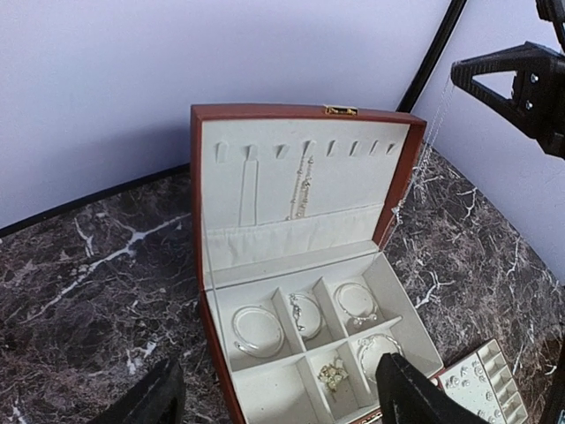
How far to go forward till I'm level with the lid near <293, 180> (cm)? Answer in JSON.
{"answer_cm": 20.2}
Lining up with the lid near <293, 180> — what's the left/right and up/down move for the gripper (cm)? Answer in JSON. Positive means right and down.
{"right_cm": 1.3, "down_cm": -0.2}
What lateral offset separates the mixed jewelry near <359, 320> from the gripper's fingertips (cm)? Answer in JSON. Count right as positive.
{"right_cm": 10.1}
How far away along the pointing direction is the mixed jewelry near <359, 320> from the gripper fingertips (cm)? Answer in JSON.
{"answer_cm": 20.4}
